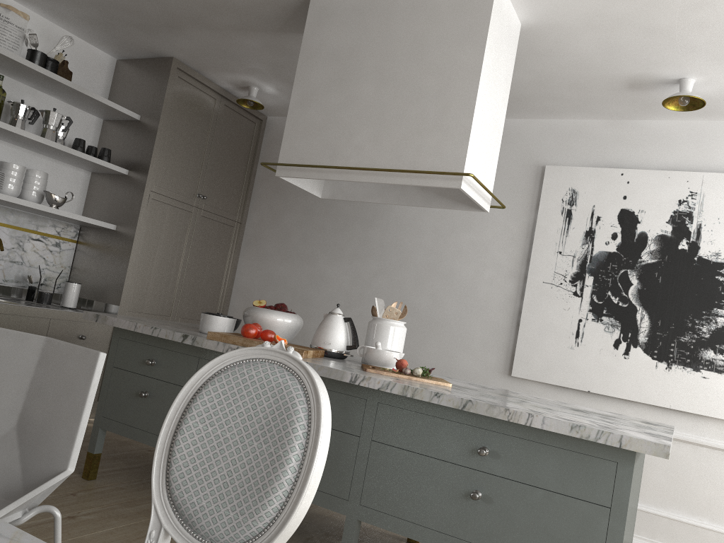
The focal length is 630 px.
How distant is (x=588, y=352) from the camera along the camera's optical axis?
3607 mm

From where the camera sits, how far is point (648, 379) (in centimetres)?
344

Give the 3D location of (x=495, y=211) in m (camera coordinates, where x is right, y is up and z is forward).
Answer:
(0.86, 0.38, 4.03)

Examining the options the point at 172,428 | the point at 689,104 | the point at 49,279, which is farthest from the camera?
the point at 49,279

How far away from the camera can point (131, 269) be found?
4000mm

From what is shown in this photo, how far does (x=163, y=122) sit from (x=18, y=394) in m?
3.06

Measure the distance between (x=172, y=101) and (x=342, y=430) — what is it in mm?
2826

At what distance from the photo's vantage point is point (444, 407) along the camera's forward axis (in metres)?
2.07

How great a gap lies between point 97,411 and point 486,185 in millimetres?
1977

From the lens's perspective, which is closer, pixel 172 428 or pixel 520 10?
pixel 172 428

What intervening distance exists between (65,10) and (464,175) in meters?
2.74

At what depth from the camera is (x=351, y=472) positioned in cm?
218

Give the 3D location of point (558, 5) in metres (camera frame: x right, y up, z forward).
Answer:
(0.84, 1.13, 2.67)

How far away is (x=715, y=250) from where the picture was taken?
3.39 metres

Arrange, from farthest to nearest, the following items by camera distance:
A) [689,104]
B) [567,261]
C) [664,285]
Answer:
[567,261]
[664,285]
[689,104]

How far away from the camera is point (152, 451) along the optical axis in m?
3.41

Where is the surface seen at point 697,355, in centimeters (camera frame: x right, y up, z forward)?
(180, -45, 336)

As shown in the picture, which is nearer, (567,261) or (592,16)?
(592,16)

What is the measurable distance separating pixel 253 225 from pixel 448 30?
269 cm

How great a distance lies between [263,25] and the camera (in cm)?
339

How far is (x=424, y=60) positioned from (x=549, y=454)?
1636 millimetres

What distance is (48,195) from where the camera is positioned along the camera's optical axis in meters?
3.73

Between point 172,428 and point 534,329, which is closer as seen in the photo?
point 172,428
